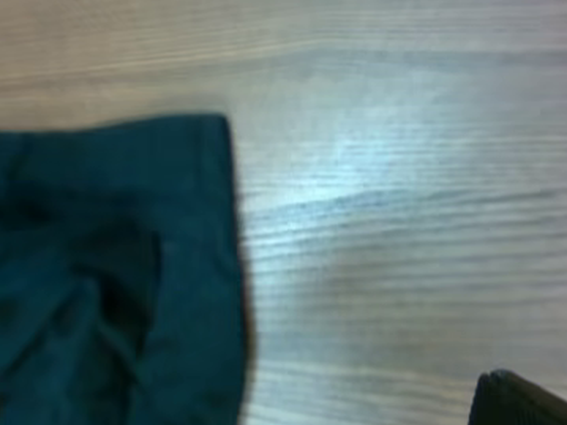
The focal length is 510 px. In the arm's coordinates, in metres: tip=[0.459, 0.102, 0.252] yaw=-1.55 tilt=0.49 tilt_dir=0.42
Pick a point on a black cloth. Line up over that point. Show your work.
Black cloth: pixel (27, 261)
Going straight down, the gripper lands at: (312, 267)
Gap right in the image ≈ -0.171 m
Gap up in the image ≈ 0.007 m
Image right, in the arm's axes = (cos(yaw), sin(yaw)) = (cos(-1.55), sin(-1.55)) = (0.021, -1.000)
Image up, in the arm's axes = (-sin(yaw), cos(yaw)) = (1.000, 0.021)
Move = gap right × image right + gap up × image up = -0.171 × (0.021, -1.000) + 0.007 × (1.000, 0.021) = (0.003, 0.171) m
New position = tip + move = (0.459, 0.102) + (0.003, 0.171) = (0.462, 0.273) m
Distance to move = √(0.003² + 0.171²) = 0.171 m
Already lined up (within 0.02 m)? 0.171 ≥ 0.02, so no
